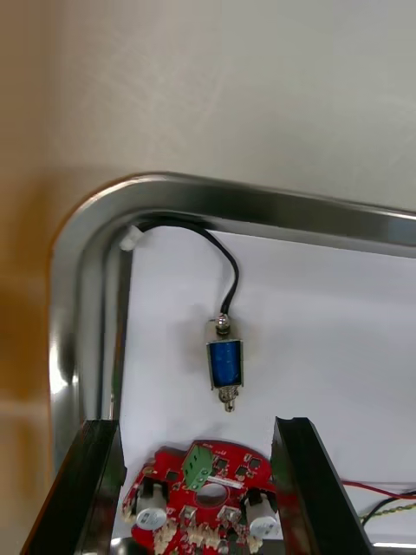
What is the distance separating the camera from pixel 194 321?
15.5cm

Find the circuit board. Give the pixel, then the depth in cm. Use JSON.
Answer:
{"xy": [204, 503], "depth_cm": 20.0}

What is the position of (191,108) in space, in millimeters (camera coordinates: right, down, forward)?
(-3, -58, 123)

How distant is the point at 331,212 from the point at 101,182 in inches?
3.32

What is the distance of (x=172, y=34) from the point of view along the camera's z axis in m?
0.11

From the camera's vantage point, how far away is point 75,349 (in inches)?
4.94

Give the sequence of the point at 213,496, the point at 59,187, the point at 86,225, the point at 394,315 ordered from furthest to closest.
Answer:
the point at 213,496
the point at 394,315
the point at 59,187
the point at 86,225

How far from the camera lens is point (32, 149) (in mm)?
125

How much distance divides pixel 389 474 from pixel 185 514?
127 mm

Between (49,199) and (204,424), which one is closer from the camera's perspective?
(49,199)

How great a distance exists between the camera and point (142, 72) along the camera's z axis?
0.384ft

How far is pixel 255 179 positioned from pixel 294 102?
3.1 cm

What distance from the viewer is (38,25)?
11.0 centimetres

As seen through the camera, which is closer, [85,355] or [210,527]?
[85,355]

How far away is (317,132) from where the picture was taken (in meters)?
0.13

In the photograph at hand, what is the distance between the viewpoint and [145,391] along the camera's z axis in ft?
0.56

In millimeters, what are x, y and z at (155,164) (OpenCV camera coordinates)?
(-17, -40, 129)

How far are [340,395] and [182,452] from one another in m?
0.09
